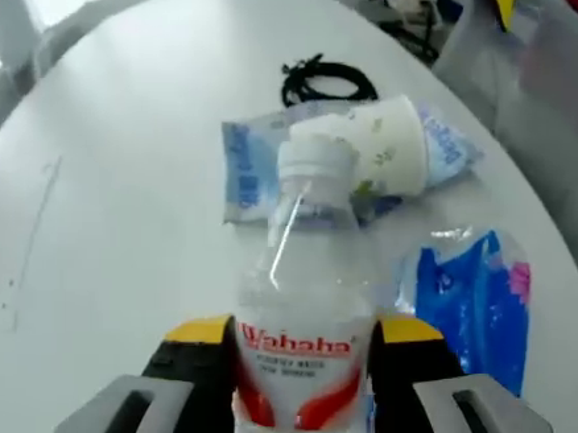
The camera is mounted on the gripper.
Q: What distance separates the surface at column 264, row 312 from the camera?
A: Approximately 8.6 cm.
Q: Measure how far the surface at column 267, row 180 and the surface at column 90, row 254 are from each other.
A: Around 18.7 cm.
Q: What's the camera depth reading for the surface at column 267, row 180?
A: The surface at column 267, row 180 sits about 22.2 cm away.
